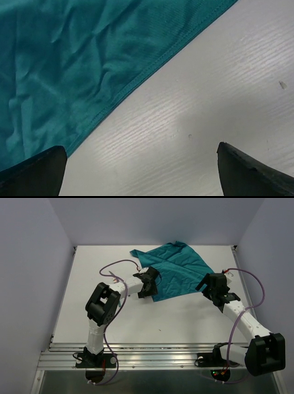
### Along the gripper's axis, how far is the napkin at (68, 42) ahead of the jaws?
Approx. 17.1 cm

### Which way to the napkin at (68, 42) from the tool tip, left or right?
Left

